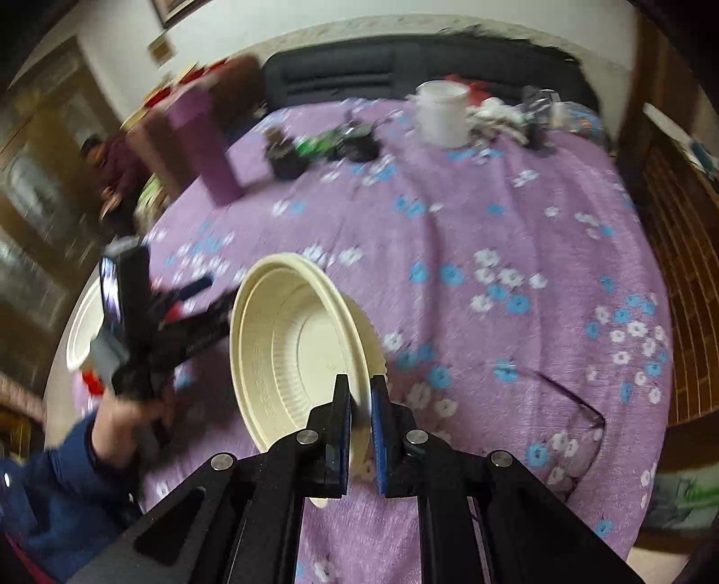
the cream ribbed plastic bowl seen at <297, 346> or the purple floral tablecloth seen at <494, 252> farther away:
the purple floral tablecloth
range the spot at <323, 157> to the cream ribbed plastic bowl seen at <297, 346>:
372 mm
the spot at <323, 157> depth estimate:
429 mm
depth reading for the spot at <312, 221>:
358 mm
larger camera distance the spot at <411, 401> or the spot at <513, 239>:
the spot at <513, 239>
the spot at <343, 229> depth:
340 mm
